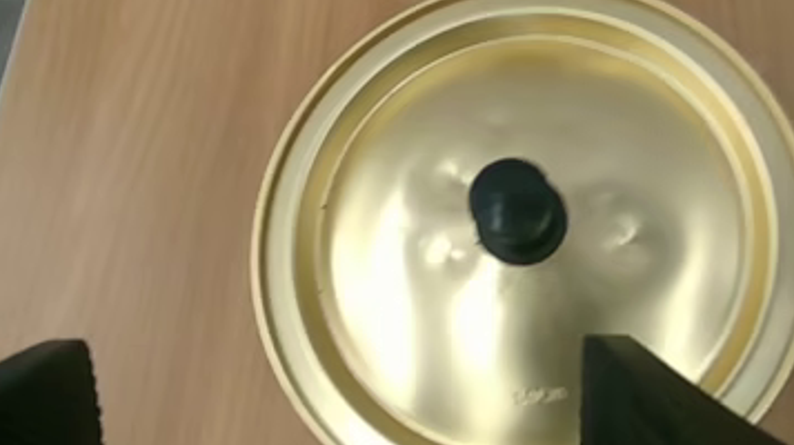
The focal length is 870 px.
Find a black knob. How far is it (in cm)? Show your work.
Position in the image: (521, 221)
Edge pixels: (476, 225), (559, 197)
Size in the image = √((559 − 476)² + (225 − 197)²) = 88 px
Physical size ≈ 2.5 cm
Distance from the camera = focal length × physical size / size in the image = 870 × 2.5 / 88 = 24.7 cm
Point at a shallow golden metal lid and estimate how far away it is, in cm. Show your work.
Position in the image: (399, 261)
Edge pixels: (285, 388), (772, 102)
Size in the image = √((772 − 285)² + (388 − 102)²) = 565 px
Physical size ≈ 17.1 cm
Distance from the camera = focal length × physical size / size in the image = 870 × 17.1 / 565 = 26.3 cm
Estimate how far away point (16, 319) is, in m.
0.38
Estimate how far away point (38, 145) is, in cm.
41.4
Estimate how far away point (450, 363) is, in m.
0.26
